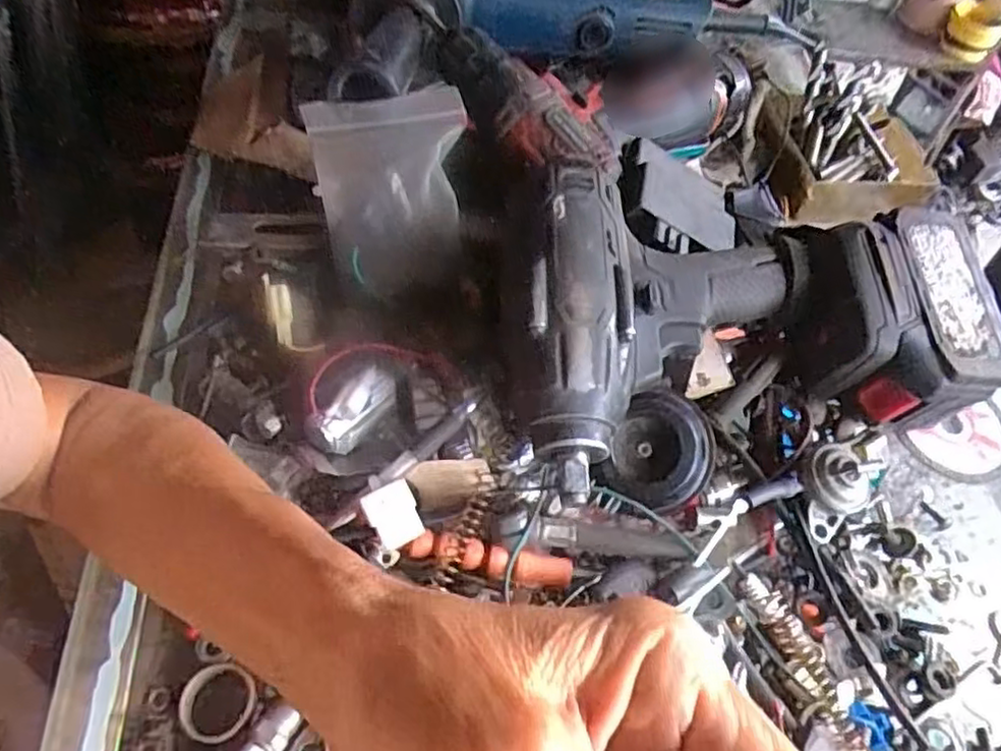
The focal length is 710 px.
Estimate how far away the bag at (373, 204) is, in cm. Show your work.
Edges: (383, 99), (383, 297)
Actual size ≈ 11.8 cm
Size in pixels = 297 - 99 = 198 px
Depth = focal length × actual size / size in pixels = 710 × 11.8 / 198 = 42.3 cm
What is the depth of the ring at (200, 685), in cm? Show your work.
Edges: (217, 663), (217, 745)
Actual size ≈ 3.5 cm
Size in pixels = 745 - 663 = 82 px
Depth = focal length × actual size / size in pixels = 710 × 3.5 / 82 = 30.3 cm
